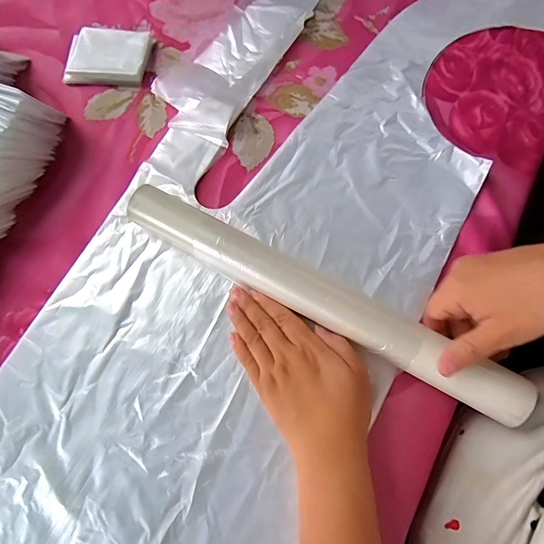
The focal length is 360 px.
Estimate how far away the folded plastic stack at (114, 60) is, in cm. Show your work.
Edge pixels: (68, 55), (148, 59)
True span ≈ 8.9 cm
Apparent span = √((148 - 68)² + (59 - 55)²) = 80 px
Distance from the camera = focal length × true span / apparent span = 360 × 8.9 / 80 = 40.0 cm
